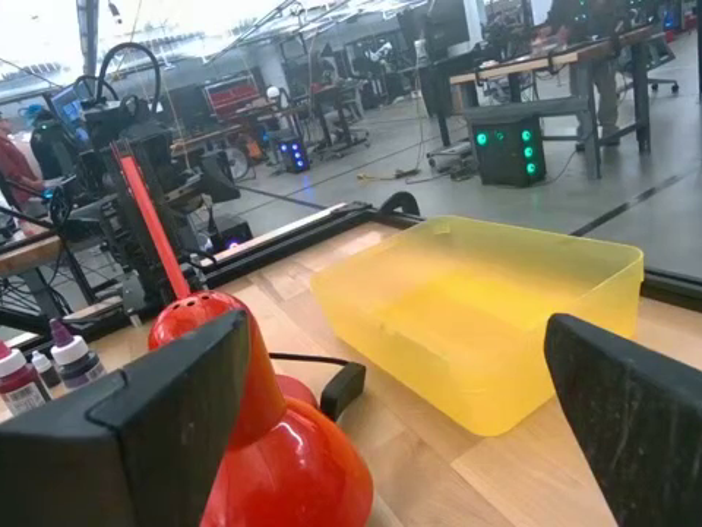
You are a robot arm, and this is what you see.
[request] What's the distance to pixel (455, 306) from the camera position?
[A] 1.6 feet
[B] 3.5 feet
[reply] [A] 1.6 feet
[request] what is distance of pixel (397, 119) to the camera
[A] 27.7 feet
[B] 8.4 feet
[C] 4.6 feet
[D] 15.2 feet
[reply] [D] 15.2 feet
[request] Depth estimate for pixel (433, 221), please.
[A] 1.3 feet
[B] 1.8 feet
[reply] [B] 1.8 feet
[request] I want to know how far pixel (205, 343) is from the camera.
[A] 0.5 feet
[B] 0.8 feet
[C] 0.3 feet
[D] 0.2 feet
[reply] [C] 0.3 feet
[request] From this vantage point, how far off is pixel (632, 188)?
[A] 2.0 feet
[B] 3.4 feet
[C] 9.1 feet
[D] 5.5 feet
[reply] [C] 9.1 feet
